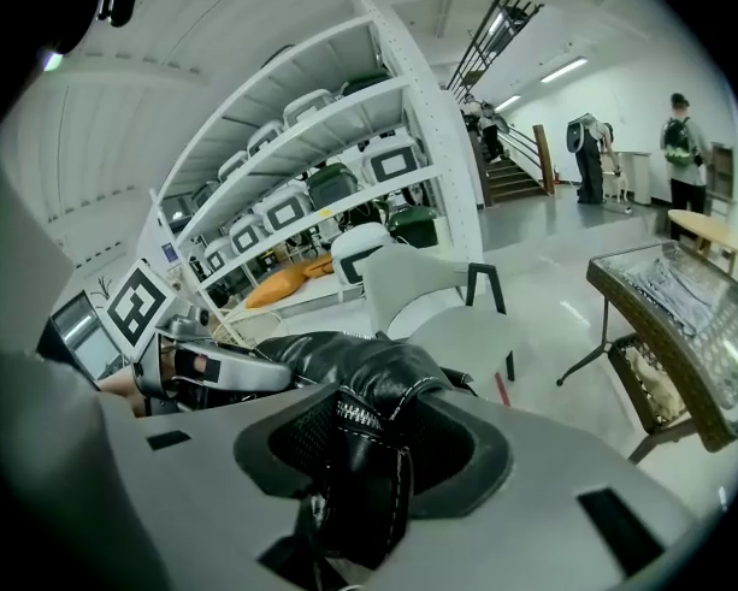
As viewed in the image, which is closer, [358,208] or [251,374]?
[251,374]

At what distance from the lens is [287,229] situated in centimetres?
88.7

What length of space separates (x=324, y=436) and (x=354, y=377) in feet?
0.14

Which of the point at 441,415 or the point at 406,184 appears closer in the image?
the point at 441,415

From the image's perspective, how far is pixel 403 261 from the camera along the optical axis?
0.77m

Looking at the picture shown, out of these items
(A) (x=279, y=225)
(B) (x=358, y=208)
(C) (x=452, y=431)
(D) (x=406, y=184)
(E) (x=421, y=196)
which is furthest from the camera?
(B) (x=358, y=208)

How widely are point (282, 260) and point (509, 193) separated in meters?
6.36

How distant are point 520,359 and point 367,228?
1.09 metres

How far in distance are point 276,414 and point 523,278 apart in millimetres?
1875

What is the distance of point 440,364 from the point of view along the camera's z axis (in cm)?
57.8

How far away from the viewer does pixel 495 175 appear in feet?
9.08

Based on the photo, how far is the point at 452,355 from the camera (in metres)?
0.58

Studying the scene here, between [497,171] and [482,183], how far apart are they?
827 mm

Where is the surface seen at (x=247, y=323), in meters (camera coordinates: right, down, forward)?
(-1.449, 0.331, 1.932)

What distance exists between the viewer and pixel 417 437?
89 millimetres

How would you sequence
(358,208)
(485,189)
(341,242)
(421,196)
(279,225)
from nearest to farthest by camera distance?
(341,242) → (279,225) → (421,196) → (358,208) → (485,189)

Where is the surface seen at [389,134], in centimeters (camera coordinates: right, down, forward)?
(14.3, -116.1, 104.8)

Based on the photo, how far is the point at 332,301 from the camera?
6.336 ft

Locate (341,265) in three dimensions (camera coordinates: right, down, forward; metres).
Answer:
(-0.134, -0.145, 0.866)

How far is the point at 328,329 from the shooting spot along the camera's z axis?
1.56 metres

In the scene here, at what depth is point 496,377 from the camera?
2.650ft

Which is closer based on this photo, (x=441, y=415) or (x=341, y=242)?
(x=441, y=415)

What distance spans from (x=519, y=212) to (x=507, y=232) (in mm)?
827
